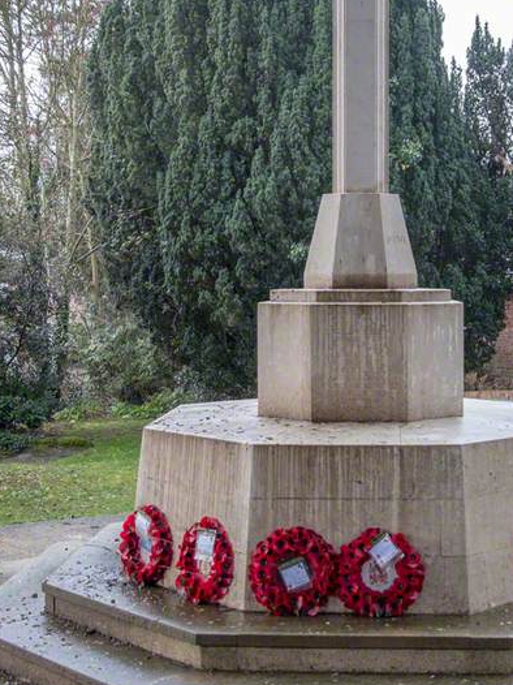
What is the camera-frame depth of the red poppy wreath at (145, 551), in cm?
494.1
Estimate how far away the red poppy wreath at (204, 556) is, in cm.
453.9
